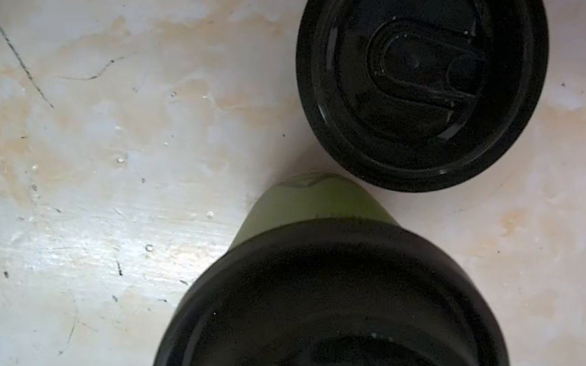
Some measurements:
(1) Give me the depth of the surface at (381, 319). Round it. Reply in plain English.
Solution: The surface at (381, 319) appears at a camera distance of 0.09 m.
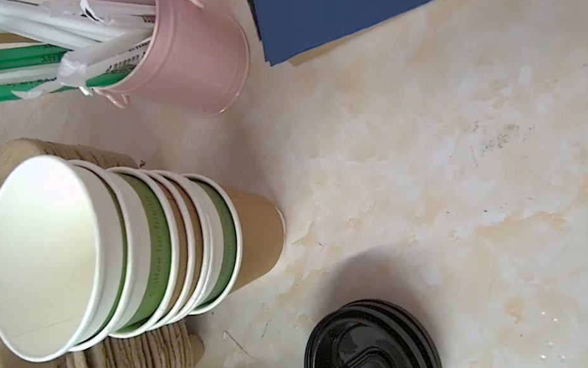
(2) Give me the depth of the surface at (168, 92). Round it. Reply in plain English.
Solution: The surface at (168, 92) appears at a camera distance of 0.34 m.
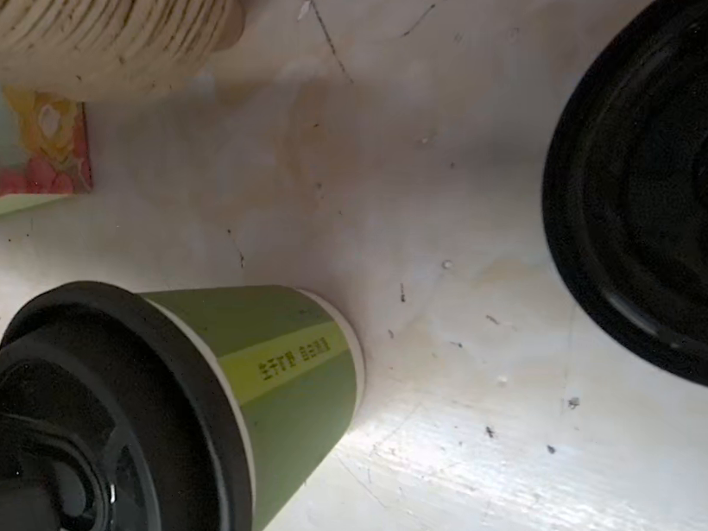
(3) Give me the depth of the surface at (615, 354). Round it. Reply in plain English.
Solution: The surface at (615, 354) appears at a camera distance of 0.20 m.
